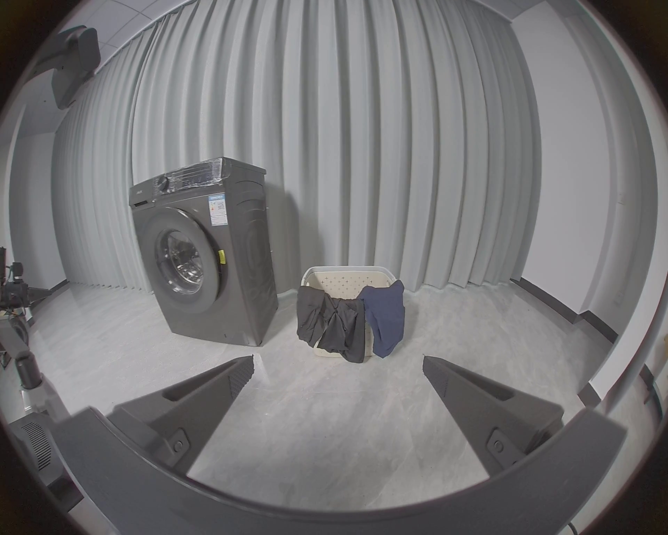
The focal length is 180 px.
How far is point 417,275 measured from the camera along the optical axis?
1.233 meters

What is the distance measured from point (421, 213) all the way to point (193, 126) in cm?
166.6

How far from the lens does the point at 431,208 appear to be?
108.2cm

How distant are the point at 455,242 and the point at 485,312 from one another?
550mm

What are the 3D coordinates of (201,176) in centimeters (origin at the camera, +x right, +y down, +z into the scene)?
(-46.4, -31.7, 50.8)

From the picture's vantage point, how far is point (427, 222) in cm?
109.1

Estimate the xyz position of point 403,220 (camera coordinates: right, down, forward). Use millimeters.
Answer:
(459, -311, 1139)

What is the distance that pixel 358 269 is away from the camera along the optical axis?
871 mm

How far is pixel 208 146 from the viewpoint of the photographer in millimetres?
878

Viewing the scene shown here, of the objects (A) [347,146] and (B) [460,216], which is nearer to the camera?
(A) [347,146]

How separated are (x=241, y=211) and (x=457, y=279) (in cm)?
155.7

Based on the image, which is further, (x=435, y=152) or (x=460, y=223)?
(x=460, y=223)

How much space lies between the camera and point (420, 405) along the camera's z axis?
52.8 centimetres

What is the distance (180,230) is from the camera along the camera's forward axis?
1.856 feet

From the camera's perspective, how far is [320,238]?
1.212 metres

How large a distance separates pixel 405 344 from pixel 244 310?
774 millimetres

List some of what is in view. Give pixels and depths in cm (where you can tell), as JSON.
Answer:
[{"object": "dark skirting strip", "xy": [555, 307]}, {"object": "navy garment", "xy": [383, 314], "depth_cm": 60.0}, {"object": "grey front-loading washing machine", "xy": [199, 250], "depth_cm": 58.9}, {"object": "cream laundry basket", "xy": [340, 280], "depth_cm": 88.5}, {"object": "dark grey garment", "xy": [331, 320], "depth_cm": 63.4}]

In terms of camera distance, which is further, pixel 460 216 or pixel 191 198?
pixel 460 216
